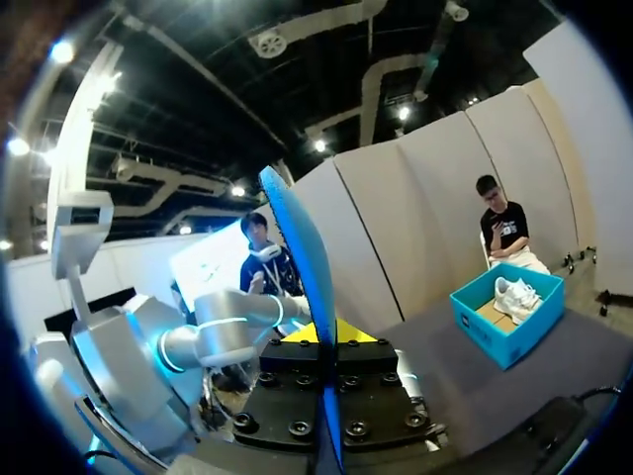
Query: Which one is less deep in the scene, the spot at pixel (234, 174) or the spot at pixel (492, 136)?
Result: The spot at pixel (492, 136)
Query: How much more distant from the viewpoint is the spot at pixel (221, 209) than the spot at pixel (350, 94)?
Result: 1.30m
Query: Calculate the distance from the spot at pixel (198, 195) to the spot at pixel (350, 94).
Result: 4.70m
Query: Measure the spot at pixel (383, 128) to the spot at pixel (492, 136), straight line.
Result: 4.43m
